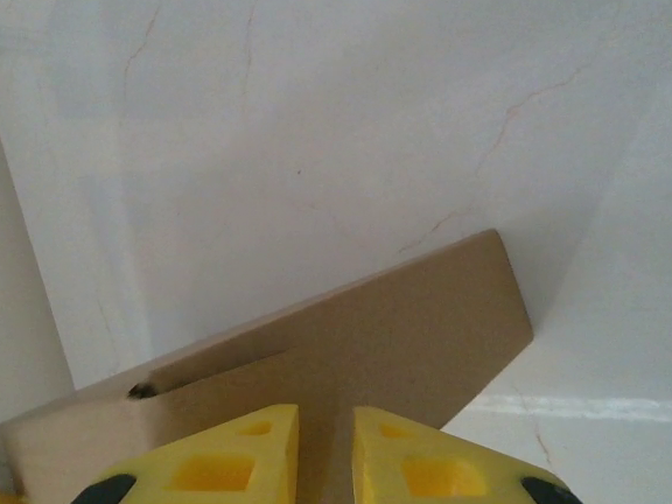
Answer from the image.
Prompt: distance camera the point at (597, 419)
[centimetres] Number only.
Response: 18.7

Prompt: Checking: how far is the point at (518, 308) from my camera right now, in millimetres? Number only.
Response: 192

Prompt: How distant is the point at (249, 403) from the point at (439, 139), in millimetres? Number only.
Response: 154

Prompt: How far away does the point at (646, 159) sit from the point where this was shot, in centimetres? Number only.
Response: 15.9

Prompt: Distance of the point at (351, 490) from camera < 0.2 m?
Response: Yep

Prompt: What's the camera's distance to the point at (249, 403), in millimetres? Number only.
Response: 94

